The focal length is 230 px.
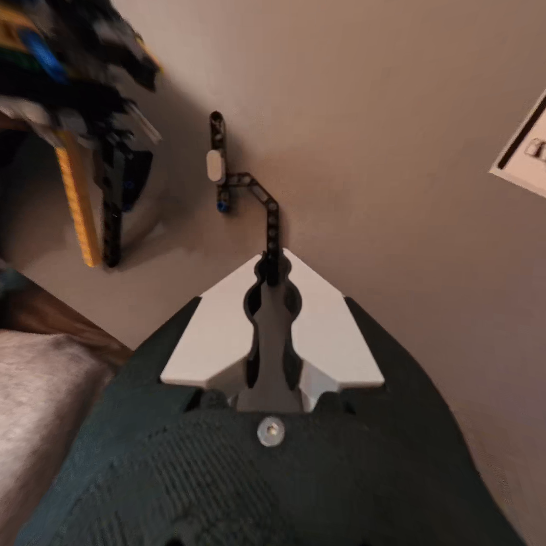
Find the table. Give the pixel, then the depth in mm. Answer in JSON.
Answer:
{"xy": [384, 148], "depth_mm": 137}

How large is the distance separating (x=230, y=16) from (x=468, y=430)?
30.0 cm

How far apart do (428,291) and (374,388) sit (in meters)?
0.108

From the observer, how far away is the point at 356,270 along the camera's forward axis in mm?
149

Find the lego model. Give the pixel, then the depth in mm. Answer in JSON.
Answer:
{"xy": [76, 124], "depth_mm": 93}

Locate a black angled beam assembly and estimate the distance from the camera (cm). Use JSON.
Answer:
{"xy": [260, 195], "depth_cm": 14.5}

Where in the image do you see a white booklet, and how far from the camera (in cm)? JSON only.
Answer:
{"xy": [523, 156], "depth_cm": 12.5}

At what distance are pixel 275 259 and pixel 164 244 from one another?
8.6 cm

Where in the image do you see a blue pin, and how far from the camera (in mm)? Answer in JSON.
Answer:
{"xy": [221, 206], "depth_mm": 148}

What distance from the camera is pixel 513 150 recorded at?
0.126 m

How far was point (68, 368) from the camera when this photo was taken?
7.34 inches

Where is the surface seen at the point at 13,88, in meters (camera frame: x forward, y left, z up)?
(0.074, 0.084, 0.060)

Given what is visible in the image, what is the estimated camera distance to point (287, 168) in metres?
0.148

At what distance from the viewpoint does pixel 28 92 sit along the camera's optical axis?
0.253 feet

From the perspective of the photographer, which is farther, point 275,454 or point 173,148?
point 173,148

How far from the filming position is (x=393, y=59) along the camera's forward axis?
0.426 ft

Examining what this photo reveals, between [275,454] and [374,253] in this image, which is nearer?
[275,454]

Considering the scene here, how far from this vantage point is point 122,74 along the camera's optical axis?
0.155 metres

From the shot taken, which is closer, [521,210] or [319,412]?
[319,412]

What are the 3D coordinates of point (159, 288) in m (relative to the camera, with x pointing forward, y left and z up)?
(0.176, 0.087, -0.012)

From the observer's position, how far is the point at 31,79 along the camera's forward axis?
0.247ft

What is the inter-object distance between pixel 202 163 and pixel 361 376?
157mm
